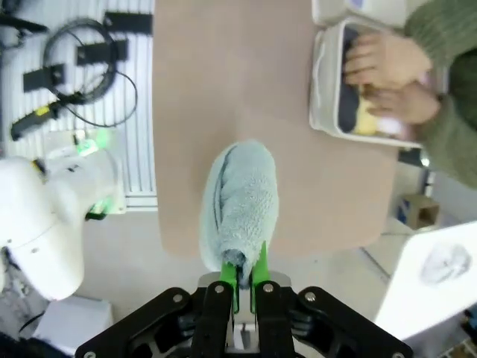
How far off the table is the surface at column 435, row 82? ~10.1 cm
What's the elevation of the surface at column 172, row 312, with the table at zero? ~47.9 cm
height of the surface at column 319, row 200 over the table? ~0.0 cm
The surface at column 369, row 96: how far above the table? ~10.3 cm
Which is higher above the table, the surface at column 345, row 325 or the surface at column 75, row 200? the surface at column 345, row 325
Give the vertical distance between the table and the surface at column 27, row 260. ~25.8 cm
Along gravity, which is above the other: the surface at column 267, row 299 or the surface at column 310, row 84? the surface at column 267, row 299
